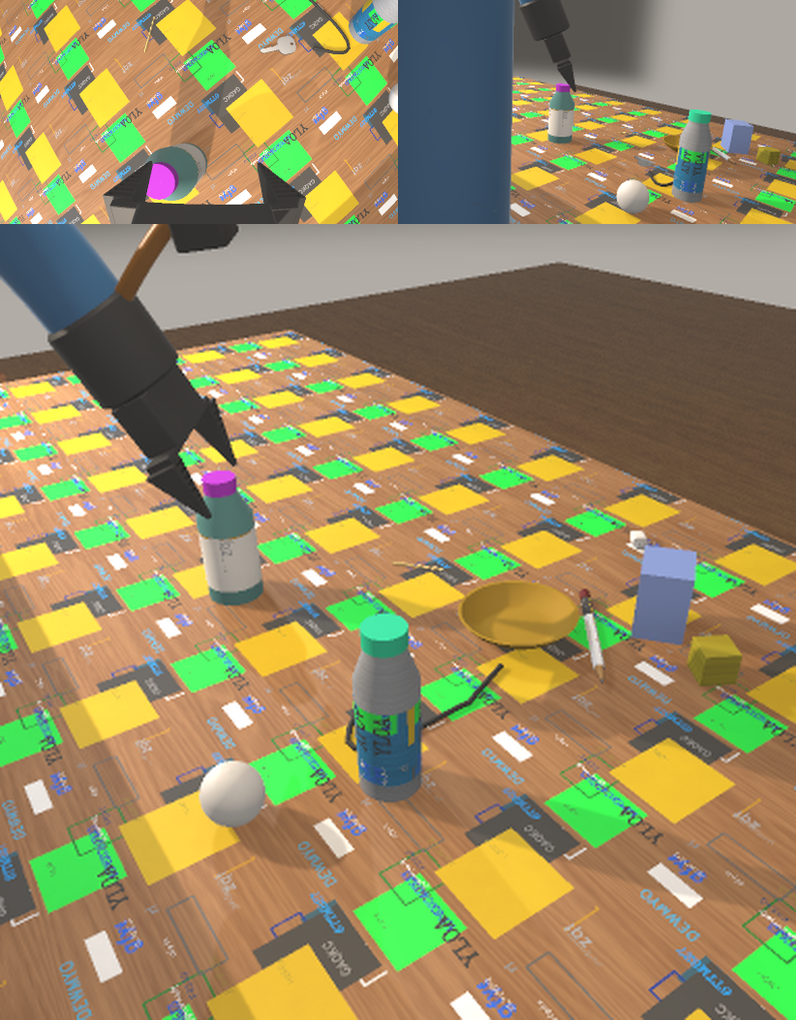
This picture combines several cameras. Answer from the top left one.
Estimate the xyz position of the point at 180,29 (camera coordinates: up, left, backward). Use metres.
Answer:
(0.111, 0.025, -0.335)

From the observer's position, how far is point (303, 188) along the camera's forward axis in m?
0.30

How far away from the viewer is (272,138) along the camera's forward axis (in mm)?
307

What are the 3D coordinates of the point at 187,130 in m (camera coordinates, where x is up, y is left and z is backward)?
(-0.023, 0.015, -0.324)

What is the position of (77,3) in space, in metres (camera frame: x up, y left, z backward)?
(0.177, 0.203, -0.367)

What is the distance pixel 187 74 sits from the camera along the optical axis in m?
0.33

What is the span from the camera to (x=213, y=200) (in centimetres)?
31.3

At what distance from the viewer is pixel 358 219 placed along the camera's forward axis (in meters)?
0.28

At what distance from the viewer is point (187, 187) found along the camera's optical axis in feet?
0.75

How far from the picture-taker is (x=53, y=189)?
35.1 cm

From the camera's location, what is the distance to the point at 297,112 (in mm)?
304

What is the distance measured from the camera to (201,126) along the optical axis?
0.32m
